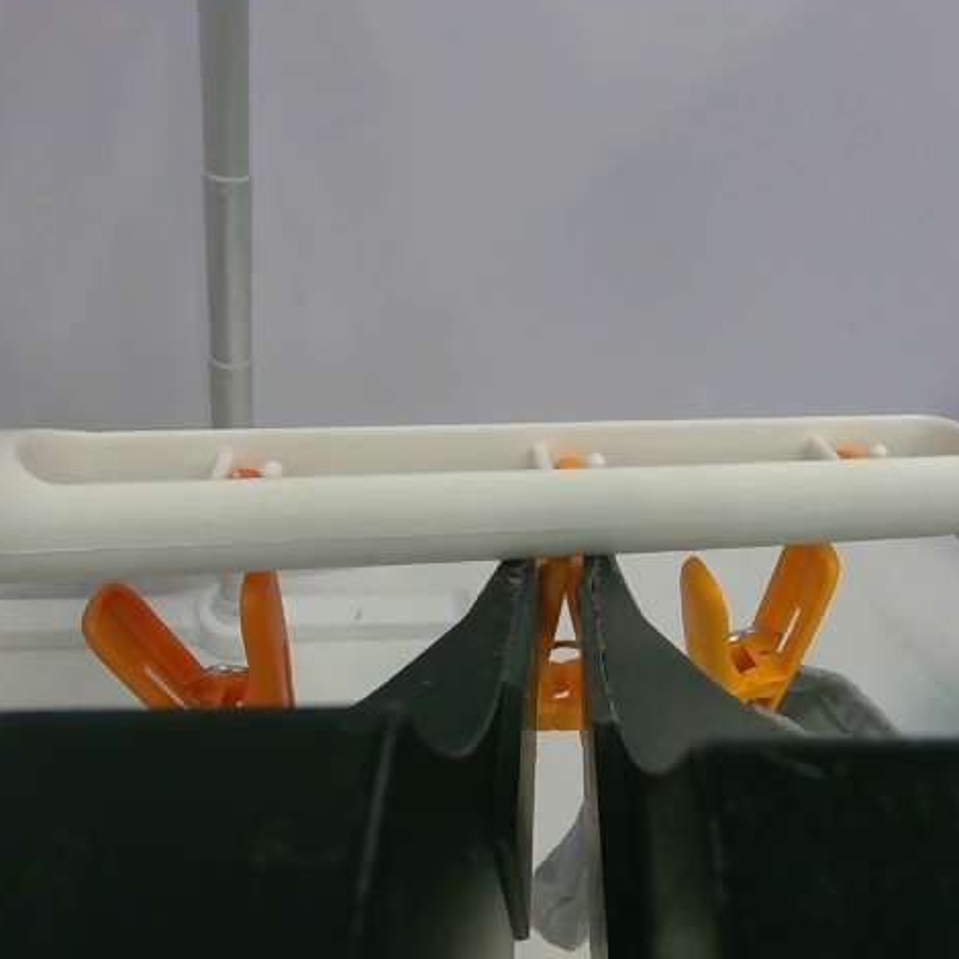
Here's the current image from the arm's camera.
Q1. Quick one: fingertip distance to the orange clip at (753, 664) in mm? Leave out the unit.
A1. 50

